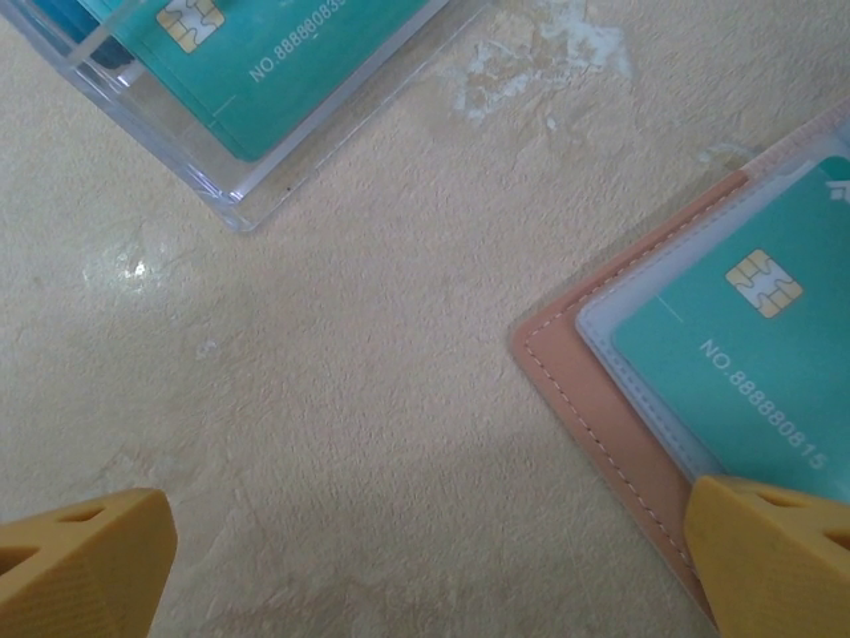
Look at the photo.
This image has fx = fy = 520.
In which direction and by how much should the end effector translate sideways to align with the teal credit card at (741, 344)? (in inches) Right 2.3 in.
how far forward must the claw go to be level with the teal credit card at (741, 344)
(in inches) 0.5 in.
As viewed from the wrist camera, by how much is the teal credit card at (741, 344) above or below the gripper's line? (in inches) Up 1.0 in.
